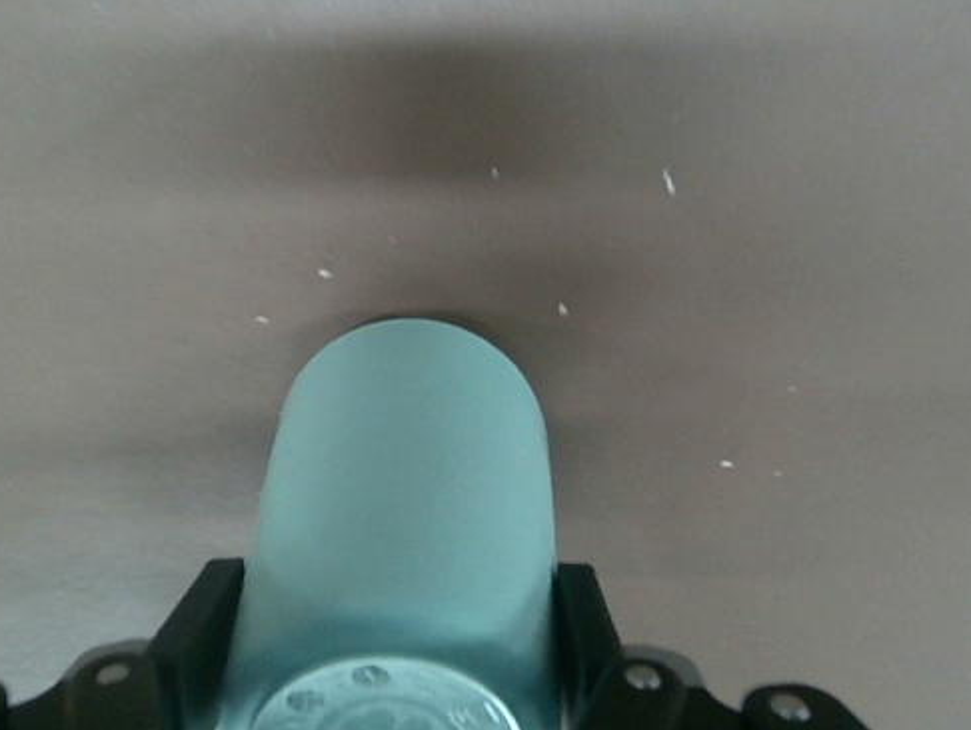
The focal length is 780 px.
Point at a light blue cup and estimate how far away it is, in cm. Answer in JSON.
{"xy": [392, 657], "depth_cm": 12.2}
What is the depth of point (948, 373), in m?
0.198
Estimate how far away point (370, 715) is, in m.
0.126
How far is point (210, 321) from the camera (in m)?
0.191
